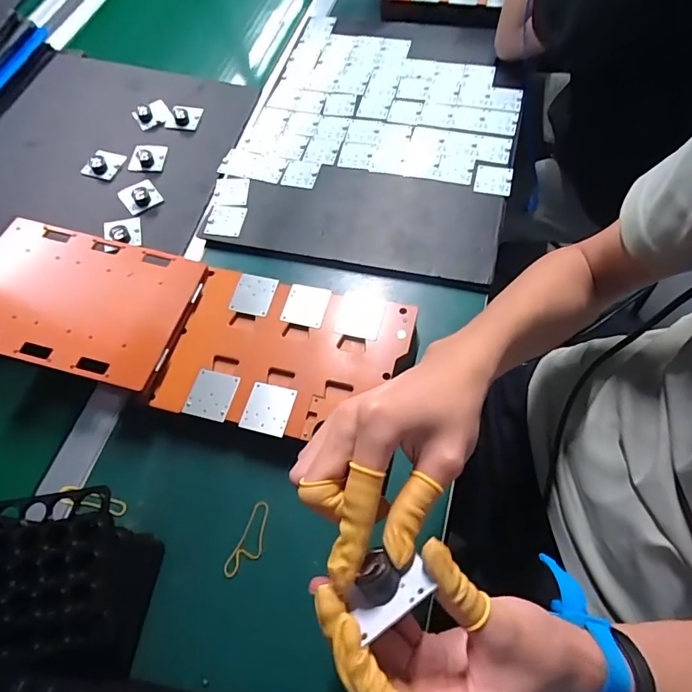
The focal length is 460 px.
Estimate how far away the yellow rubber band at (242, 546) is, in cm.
42.5
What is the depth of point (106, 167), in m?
0.63
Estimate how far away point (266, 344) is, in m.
0.47
